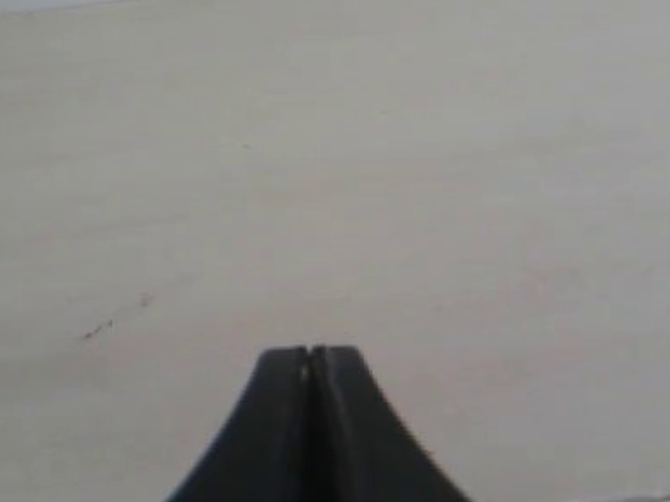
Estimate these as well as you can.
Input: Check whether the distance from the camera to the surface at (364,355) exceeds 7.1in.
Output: yes
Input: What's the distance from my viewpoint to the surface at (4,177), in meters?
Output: Close to 0.460m.
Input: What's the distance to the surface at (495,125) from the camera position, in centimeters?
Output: It's 48.6cm away.
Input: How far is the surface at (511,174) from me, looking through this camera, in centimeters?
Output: Depth: 45.0cm.
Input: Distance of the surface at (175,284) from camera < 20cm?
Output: no
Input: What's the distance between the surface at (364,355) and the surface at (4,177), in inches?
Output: Around 9.2in, point to point.
